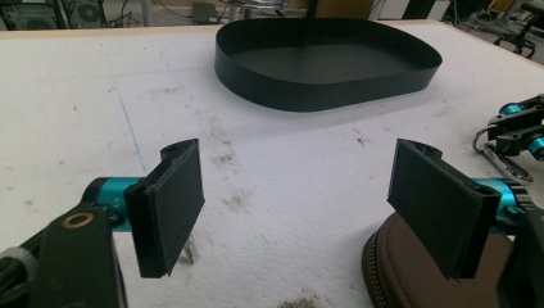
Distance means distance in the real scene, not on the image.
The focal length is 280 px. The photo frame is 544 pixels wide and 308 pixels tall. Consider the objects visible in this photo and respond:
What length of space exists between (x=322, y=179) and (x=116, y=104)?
17.7 cm

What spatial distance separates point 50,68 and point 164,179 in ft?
0.84

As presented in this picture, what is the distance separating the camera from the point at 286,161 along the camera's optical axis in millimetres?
210

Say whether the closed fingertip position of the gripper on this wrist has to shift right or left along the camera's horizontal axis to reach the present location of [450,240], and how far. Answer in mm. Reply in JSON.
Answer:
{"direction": "right", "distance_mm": 39}

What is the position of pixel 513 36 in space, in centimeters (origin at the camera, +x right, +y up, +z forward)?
(260.3, 126.8, 298.2)

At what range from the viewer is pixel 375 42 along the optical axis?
42.2 cm

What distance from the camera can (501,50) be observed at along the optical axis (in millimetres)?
534

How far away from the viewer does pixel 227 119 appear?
235 mm

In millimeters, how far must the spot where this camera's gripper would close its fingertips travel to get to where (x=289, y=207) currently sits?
71

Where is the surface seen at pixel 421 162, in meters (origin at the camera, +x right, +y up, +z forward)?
(0.047, -0.003, 0.088)

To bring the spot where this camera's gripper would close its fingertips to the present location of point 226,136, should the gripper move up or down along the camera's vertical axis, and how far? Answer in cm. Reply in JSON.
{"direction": "up", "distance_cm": 2.1}

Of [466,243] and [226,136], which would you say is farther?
[226,136]

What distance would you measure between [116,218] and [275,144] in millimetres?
157

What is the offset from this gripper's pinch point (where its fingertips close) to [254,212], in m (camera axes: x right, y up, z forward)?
(-0.020, -0.029, 0.059)

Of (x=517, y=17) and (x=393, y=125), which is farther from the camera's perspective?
(x=517, y=17)

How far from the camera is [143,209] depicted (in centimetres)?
7.0

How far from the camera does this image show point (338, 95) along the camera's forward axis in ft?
0.87

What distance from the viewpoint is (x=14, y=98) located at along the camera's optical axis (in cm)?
21.3

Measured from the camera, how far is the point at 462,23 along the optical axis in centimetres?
330.2

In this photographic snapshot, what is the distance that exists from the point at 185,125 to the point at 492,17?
14.983ft

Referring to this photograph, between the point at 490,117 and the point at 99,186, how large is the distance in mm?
391

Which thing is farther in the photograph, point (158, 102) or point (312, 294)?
point (158, 102)

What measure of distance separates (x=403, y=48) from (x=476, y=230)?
40.0 cm

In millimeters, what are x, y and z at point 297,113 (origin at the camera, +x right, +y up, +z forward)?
(23, 38, 259)

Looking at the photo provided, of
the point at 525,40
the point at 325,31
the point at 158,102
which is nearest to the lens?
the point at 158,102

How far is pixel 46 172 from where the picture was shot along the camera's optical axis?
0.17m

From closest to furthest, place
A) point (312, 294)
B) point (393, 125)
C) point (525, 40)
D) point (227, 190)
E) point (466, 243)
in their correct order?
point (466, 243)
point (312, 294)
point (227, 190)
point (393, 125)
point (525, 40)
